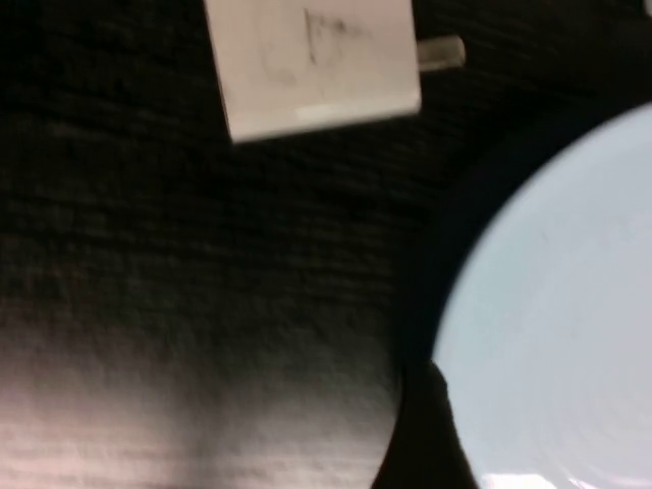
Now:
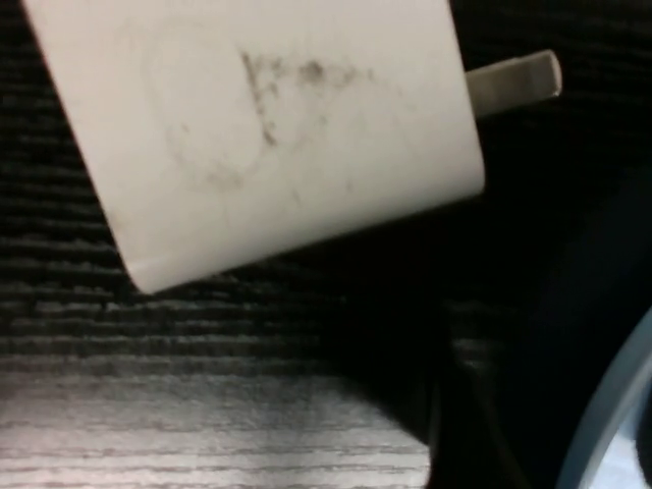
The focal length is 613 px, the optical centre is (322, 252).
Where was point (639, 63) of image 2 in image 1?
[513, 66]
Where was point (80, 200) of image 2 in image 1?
[174, 101]
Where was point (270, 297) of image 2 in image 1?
[281, 179]
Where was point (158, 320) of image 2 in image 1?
[210, 184]
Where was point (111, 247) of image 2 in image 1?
[189, 132]
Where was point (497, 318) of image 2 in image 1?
[416, 210]
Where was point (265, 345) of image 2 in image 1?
[275, 209]
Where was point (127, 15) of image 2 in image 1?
out of view
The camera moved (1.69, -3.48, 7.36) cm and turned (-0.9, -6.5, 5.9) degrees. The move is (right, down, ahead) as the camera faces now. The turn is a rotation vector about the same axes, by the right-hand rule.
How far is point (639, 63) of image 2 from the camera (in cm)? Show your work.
Match in image 1: (513, 66)
Lens distortion: small
Corrected for the turn = (513, 66) rotated by (0.9, 6.5, -5.9) degrees = (572, 24)
Shift in x = 572 - 639 = -67 px
Pixels from centre = 572 - 322 = 250 px
Depth = (focal length × move right - pixels from centre × move ahead) / shift = (613 × 1.69 - 250 × 7.36) / (-67) = (1035.97 - 1840) / (-67) = -804.03 / (-67) = 12.0 cm
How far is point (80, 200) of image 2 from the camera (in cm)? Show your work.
Match in image 1: (174, 101)
Lens distortion: small
Corrected for the turn = (174, 101) rotated by (0.9, 6.5, -5.9) degrees = (231, 106)
Shift in x = 231 - 80 = 151 px
Pixels from centre = 231 - 322 = -91 px
Depth = (focal length × move right - pixels from centre × move ahead) / shift = (613 × 1.69 - (-91) × 7.36) / 151 = (1035.97 - (-669.76)) / 151 = 1705.73 / 151 = 11.3 cm
